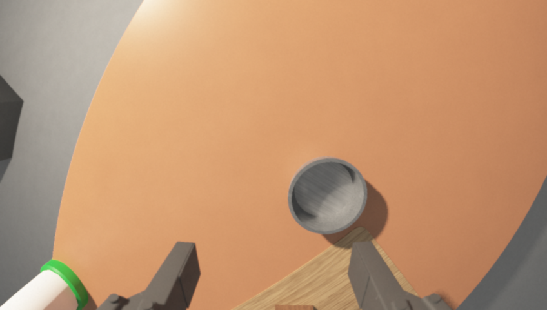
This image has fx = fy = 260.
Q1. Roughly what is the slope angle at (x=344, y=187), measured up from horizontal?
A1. 0 degrees

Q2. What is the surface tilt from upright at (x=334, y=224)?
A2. 6 degrees

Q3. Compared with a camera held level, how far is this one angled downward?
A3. 79 degrees

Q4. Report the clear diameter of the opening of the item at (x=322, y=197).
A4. 62 millimetres

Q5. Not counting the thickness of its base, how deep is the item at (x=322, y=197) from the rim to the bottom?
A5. 24 millimetres

